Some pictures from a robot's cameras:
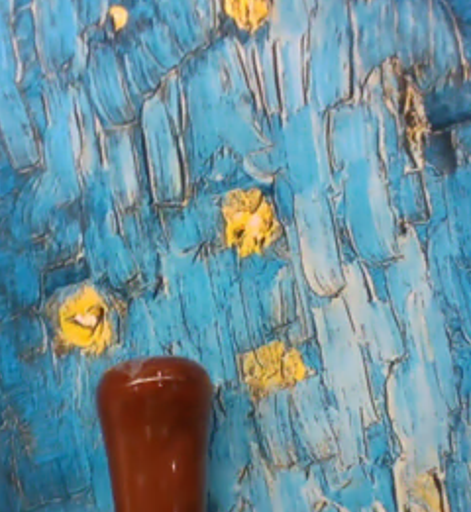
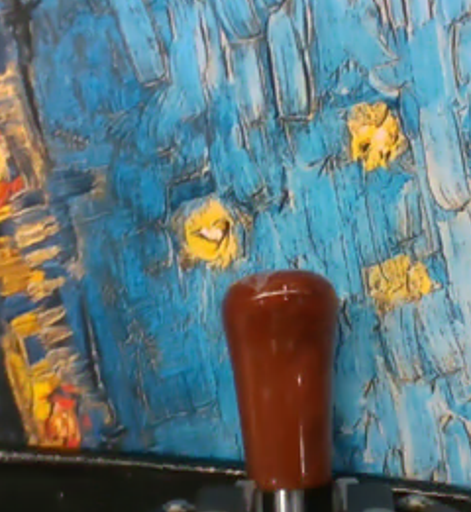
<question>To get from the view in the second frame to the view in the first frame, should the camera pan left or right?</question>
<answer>right</answer>
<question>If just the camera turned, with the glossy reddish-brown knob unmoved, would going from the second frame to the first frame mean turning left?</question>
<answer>no</answer>
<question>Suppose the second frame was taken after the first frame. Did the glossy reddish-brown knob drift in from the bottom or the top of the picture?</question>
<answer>the bottom</answer>
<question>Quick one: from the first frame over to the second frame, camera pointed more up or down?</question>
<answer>down</answer>
